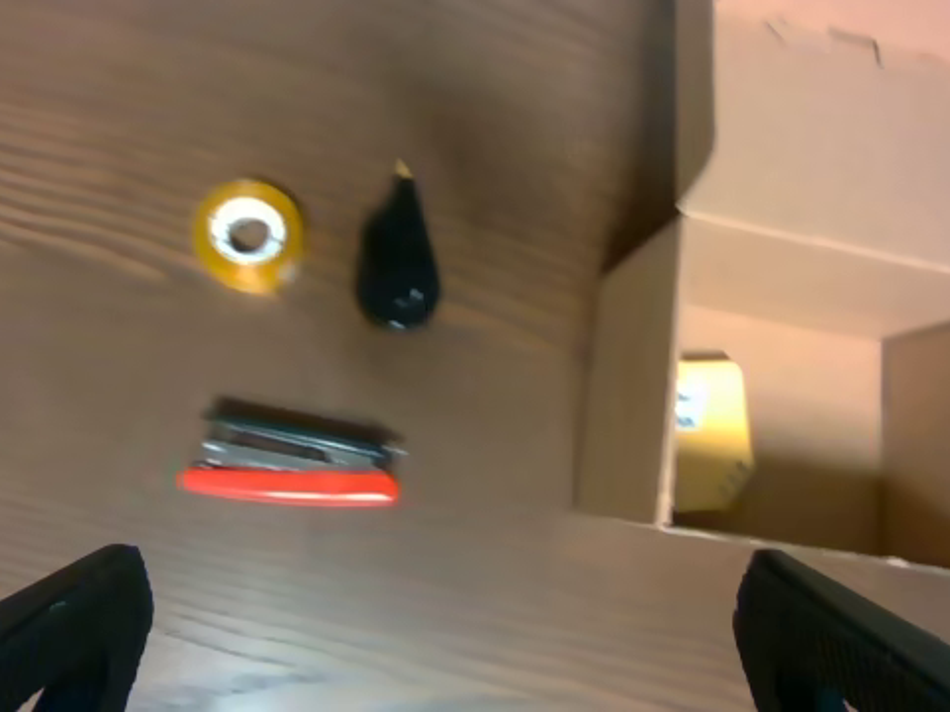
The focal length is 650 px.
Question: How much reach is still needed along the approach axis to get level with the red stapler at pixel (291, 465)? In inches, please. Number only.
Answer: 7.4

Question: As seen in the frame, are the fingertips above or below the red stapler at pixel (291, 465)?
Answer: below

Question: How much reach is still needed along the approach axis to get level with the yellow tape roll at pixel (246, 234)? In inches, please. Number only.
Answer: 10.6

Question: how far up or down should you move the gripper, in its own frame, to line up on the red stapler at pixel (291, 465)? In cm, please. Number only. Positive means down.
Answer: 11.4

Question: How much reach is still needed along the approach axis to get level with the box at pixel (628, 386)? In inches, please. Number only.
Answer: 7.8

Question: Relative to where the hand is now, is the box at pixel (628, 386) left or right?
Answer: right

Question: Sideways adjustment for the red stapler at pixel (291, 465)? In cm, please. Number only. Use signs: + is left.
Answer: 7.2

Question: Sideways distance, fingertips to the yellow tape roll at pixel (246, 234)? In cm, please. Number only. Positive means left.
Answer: 10.4

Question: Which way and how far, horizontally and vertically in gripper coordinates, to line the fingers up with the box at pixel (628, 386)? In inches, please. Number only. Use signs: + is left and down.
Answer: (-3.6, 2.9)

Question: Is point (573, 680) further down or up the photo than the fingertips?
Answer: down

